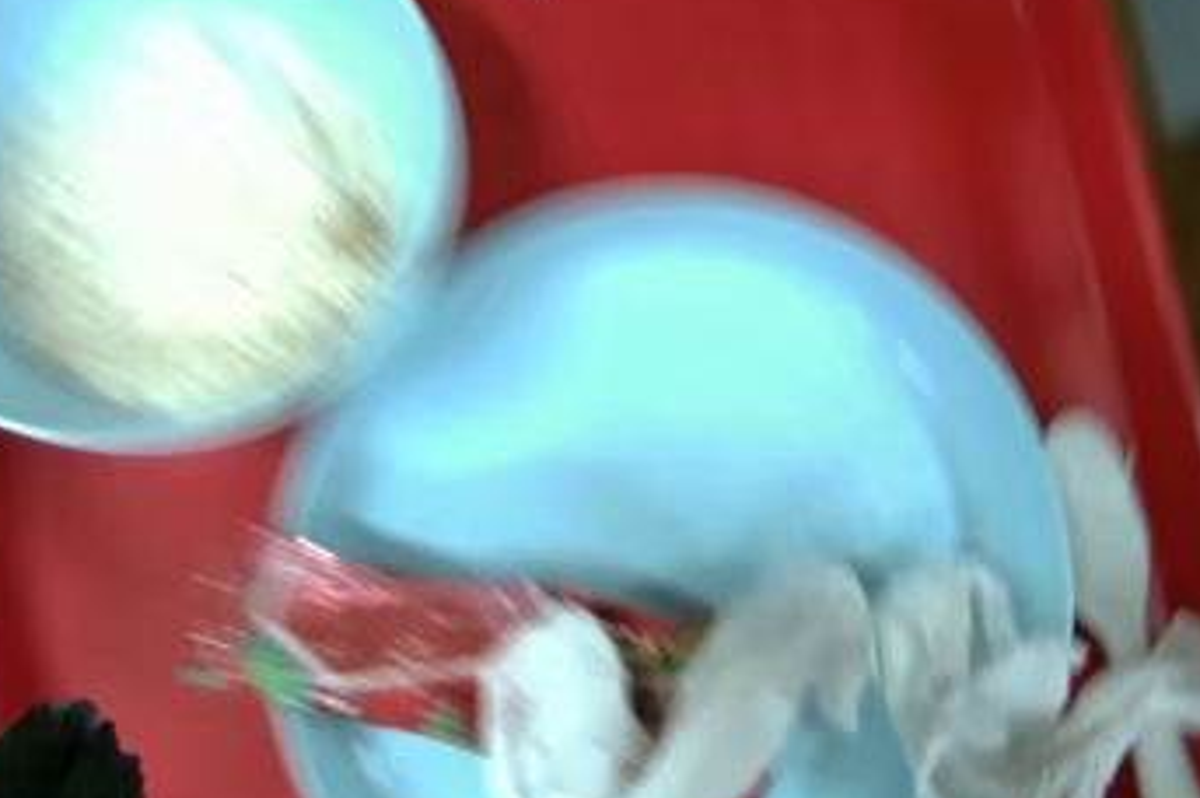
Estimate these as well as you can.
Edge to edge, the rice spans 85 mm.
The distance between the lens and the rice is 251 mm.
